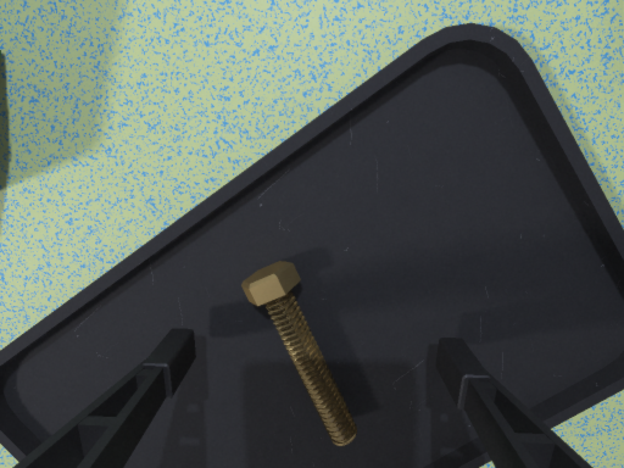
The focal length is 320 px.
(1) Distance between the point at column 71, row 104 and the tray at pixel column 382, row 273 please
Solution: 13.6 centimetres.
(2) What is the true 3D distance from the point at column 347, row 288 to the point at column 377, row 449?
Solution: 7.7 centimetres.
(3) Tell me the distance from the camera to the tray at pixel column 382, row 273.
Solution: 13.0 centimetres.
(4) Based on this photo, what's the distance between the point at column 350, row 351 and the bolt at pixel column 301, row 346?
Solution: 2.7 centimetres.
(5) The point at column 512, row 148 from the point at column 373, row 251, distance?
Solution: 6.4 centimetres.
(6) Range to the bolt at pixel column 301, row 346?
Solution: 12.0 centimetres.
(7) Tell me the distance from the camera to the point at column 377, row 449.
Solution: 14.5 centimetres.
